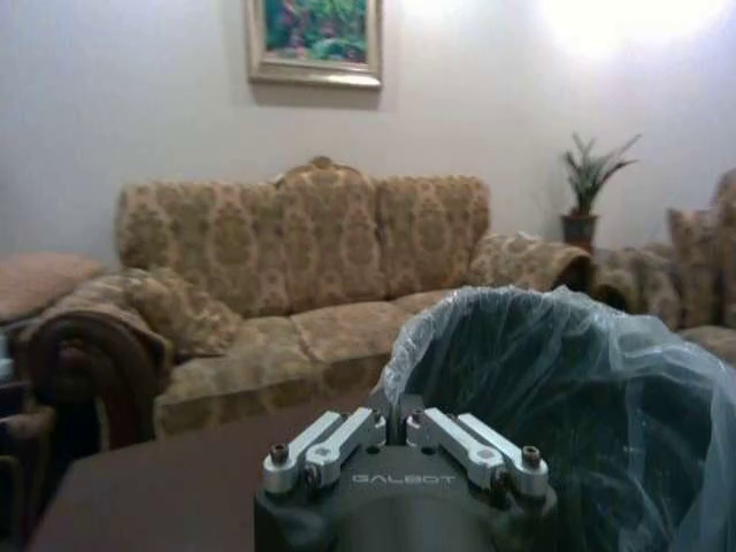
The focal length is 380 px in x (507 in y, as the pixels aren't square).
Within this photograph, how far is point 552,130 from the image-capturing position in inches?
115.28

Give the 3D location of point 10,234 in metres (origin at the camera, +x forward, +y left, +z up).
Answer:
(1.783, 1.733, 0.160)

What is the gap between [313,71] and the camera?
7.255 feet

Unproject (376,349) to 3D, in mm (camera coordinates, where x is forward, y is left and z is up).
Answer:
(1489, -17, -209)

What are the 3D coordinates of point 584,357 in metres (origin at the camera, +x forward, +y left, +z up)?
(0.289, -0.165, -0.046)

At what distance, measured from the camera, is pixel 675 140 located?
3452 millimetres

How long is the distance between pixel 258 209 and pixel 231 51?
0.710 m

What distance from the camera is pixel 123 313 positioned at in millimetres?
1243

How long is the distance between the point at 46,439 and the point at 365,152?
1859 millimetres

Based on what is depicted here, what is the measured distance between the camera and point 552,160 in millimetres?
2969

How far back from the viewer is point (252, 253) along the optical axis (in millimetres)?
1871

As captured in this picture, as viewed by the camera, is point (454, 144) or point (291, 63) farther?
point (454, 144)

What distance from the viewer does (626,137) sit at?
10.589ft

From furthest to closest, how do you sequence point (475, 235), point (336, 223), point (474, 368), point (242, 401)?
1. point (475, 235)
2. point (336, 223)
3. point (242, 401)
4. point (474, 368)

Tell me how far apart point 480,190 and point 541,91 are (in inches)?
40.16

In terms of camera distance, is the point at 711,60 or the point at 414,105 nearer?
the point at 414,105

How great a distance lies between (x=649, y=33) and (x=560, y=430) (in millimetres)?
3972

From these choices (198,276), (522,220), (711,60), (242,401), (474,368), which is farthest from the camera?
(711,60)

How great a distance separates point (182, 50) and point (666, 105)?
154.54 inches

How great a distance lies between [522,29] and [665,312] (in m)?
1.840

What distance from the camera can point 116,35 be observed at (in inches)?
72.49

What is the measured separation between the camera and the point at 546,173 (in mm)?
2960

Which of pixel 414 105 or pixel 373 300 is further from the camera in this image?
pixel 414 105
